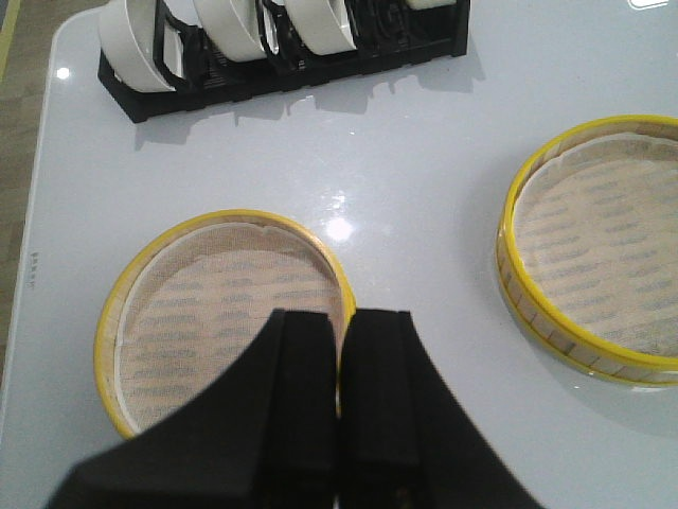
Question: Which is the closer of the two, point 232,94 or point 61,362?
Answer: Point 61,362

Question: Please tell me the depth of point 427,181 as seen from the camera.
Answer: 21.0 inches

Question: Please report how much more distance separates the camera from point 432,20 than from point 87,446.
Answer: 4.6 inches

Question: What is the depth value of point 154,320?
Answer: 18.9 inches

